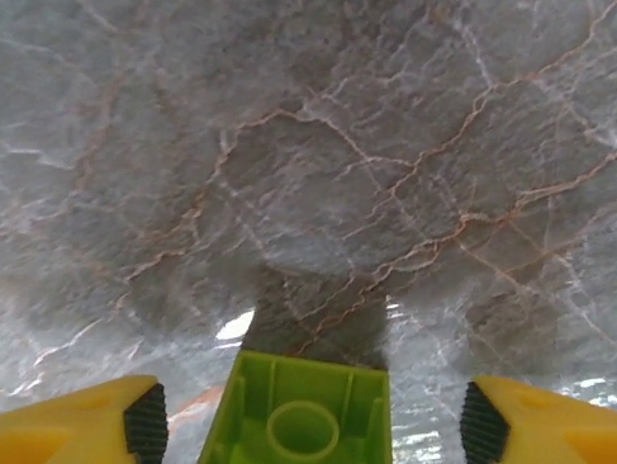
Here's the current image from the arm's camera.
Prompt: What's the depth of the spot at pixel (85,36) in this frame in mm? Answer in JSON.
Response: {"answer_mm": 80}

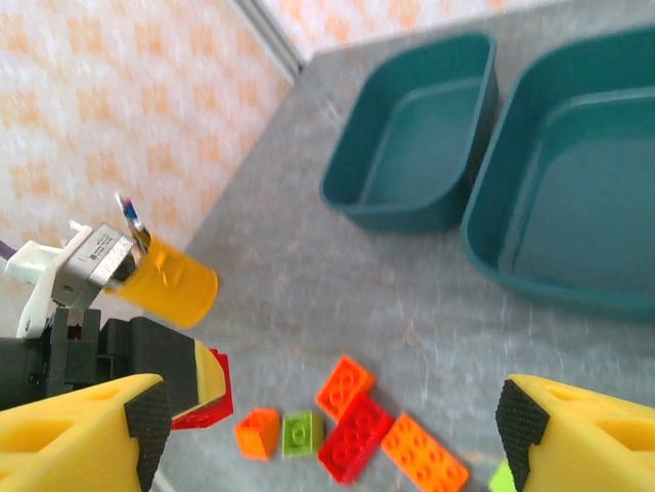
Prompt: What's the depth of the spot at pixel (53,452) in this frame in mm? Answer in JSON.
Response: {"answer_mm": 59}

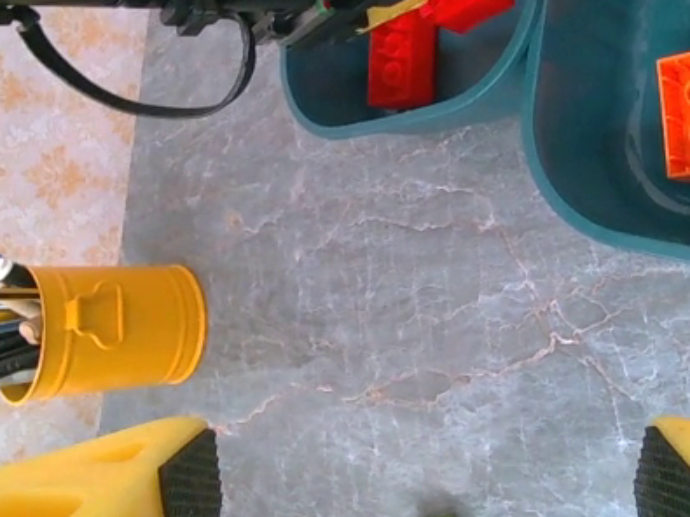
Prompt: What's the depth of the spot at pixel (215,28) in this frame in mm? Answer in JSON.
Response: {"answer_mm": 535}

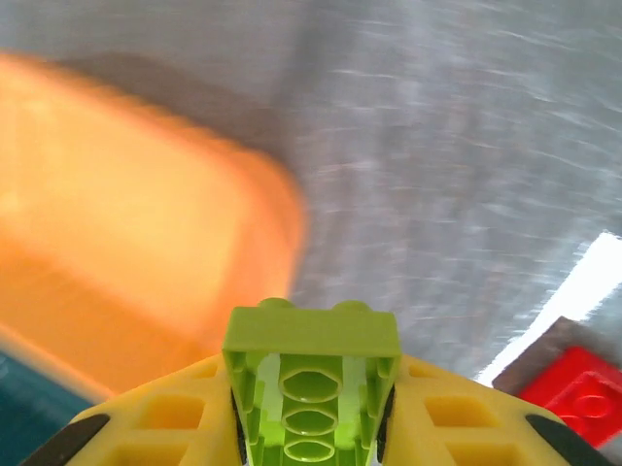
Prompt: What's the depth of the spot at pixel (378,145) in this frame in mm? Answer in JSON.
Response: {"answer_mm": 186}

